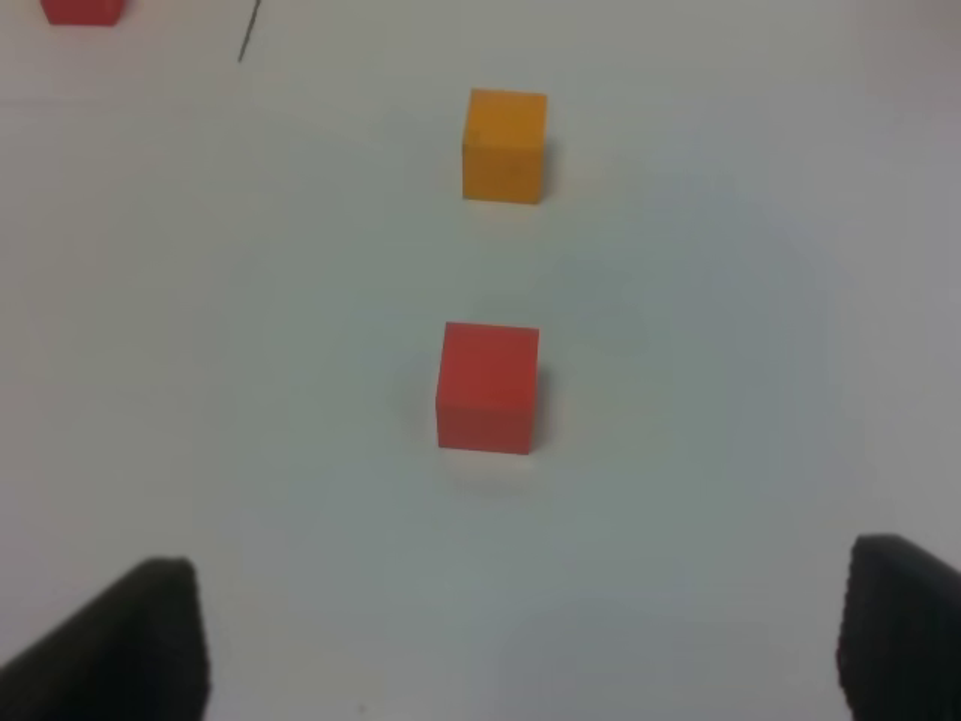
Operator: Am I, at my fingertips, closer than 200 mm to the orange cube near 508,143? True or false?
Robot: False.
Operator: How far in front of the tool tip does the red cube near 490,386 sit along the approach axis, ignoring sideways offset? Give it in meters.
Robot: 0.236 m.
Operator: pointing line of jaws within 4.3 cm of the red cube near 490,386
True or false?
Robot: False.
